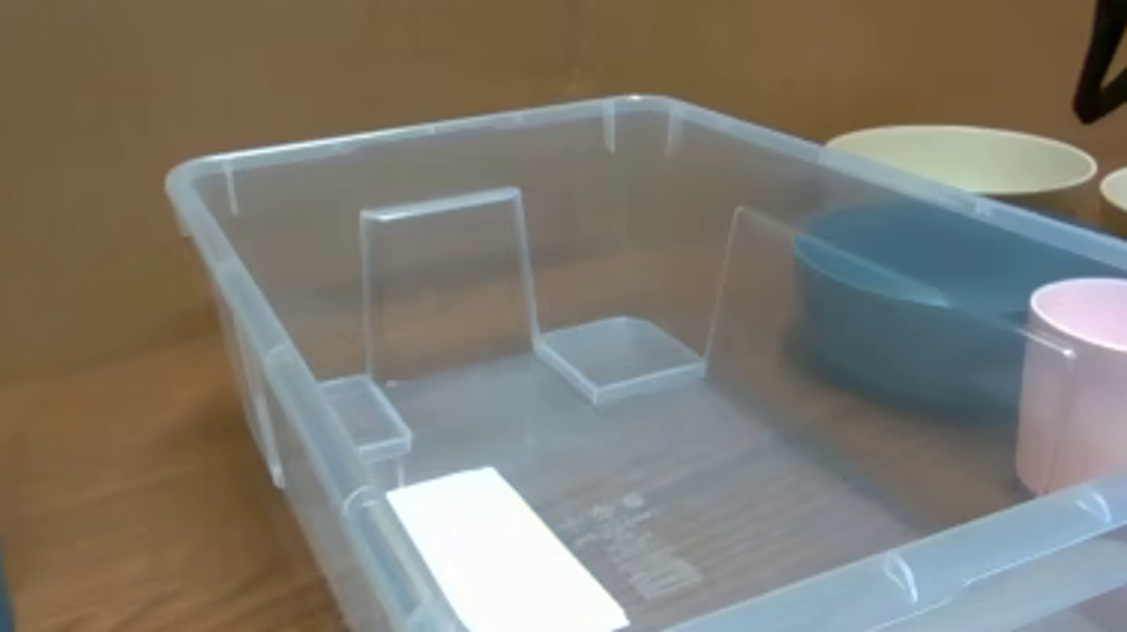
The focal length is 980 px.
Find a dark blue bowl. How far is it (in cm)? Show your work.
Pixel: (921, 277)
Edge pixels: (905, 409), (969, 219)
Span in pixels = √((969 - 905)² + (409 - 219)²) = 200 px
Actual span ≈ 8.4 cm
Distance = focal length × actual span / span in pixels = 980 × 8.4 / 200 = 41.2 cm
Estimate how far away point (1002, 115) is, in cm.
82.4
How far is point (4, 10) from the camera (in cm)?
49.9
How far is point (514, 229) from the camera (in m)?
0.532
